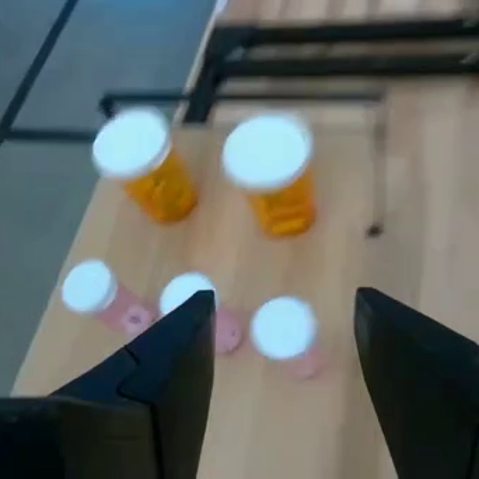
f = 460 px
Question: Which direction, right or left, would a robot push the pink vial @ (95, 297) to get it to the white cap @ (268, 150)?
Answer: Right

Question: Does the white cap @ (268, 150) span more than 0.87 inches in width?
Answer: Yep

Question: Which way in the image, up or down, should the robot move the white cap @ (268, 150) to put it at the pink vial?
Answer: Down

